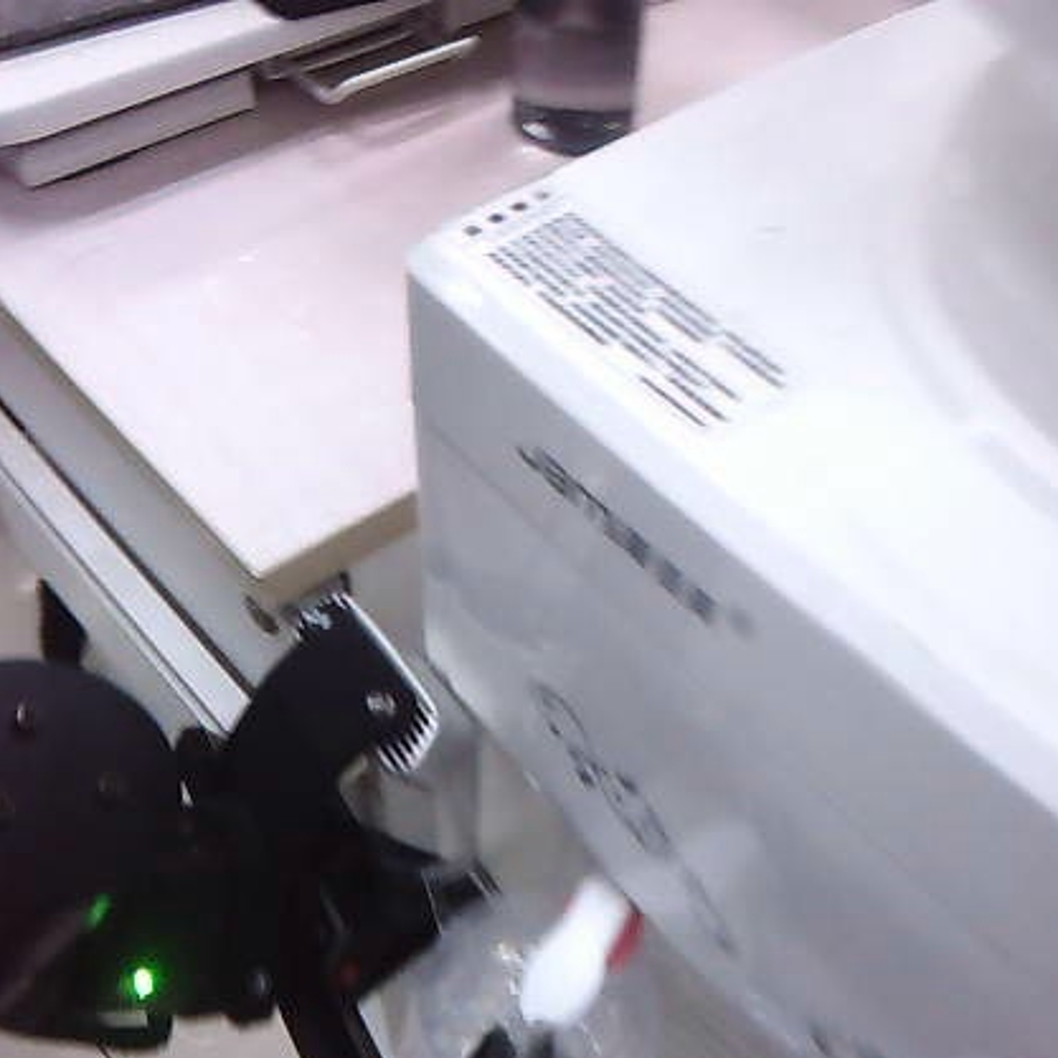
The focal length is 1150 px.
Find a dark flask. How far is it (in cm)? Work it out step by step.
Position in the image: (574, 62)
Edges: (511, 78), (638, 78)
Apparent size = 638 − 511 = 127 px
Actual size ≈ 6.8 cm
Depth = focal length × actual size ÷ apparent size = 1150 × 6.8 ÷ 127 = 61.6 cm
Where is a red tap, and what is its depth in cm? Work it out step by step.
Position in the image: (592, 942)
Edges: (544, 935), (608, 981)
Apparent size = √((608 − 544)² + (981 − 935)²) = 79 px
Actual size ≈ 2.2 cm
Depth = focal length × actual size ÷ apparent size = 1150 × 2.2 ÷ 79 = 32.0 cm
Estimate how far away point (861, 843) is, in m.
0.222
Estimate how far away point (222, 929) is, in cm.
32.3
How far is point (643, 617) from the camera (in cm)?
24.0
